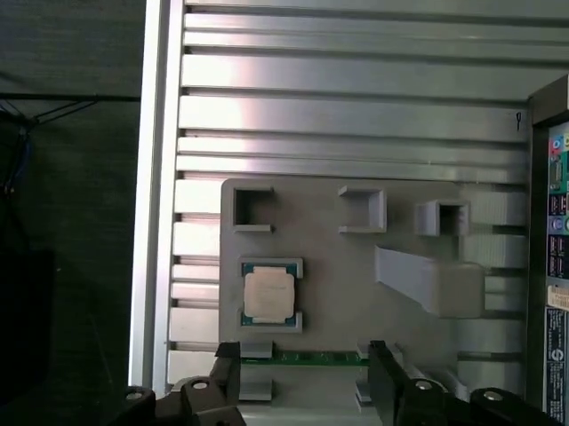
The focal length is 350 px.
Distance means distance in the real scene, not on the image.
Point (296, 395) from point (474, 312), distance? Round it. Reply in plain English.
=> Looks like 8 in.
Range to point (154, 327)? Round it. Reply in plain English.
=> 13 in from the camera.
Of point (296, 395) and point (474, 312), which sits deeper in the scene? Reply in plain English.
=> Point (296, 395) sits farther back.
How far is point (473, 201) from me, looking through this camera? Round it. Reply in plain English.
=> The depth is 13 in.
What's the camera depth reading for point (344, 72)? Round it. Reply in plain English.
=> It's 13 in away.
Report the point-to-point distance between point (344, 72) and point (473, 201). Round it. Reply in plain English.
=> My estimate is 7 in.
